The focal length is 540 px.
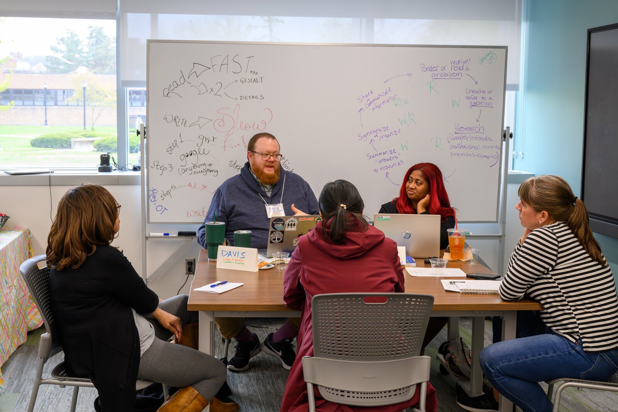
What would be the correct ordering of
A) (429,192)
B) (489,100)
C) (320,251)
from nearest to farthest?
1. (320,251)
2. (429,192)
3. (489,100)

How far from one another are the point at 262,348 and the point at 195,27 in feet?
7.70

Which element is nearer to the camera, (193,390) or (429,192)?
(193,390)

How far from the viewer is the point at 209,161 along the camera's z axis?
3.78 metres

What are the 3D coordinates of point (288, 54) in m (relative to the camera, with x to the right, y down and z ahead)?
(-0.14, -1.07, 3.77)

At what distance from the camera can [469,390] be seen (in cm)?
266

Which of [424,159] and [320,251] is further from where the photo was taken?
[424,159]

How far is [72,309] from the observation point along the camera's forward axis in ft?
6.27

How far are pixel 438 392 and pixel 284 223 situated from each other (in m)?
1.24

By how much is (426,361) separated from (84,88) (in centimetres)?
353

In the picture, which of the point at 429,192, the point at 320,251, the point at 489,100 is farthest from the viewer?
the point at 489,100

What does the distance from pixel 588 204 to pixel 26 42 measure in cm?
420

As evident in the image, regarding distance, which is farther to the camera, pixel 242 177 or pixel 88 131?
pixel 88 131

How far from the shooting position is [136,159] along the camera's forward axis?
425 centimetres

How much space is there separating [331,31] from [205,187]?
5.06ft

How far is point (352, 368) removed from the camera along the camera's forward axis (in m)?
1.75

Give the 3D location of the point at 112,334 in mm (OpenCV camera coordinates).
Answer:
(-699, 460, 1912)

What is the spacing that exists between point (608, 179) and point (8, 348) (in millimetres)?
3682

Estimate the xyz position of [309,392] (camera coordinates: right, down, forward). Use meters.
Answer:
(0.00, 0.62, 1.77)

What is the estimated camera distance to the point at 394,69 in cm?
386

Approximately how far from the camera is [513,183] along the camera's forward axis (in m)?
4.26

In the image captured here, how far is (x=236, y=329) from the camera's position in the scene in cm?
295

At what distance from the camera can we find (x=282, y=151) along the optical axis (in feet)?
12.6
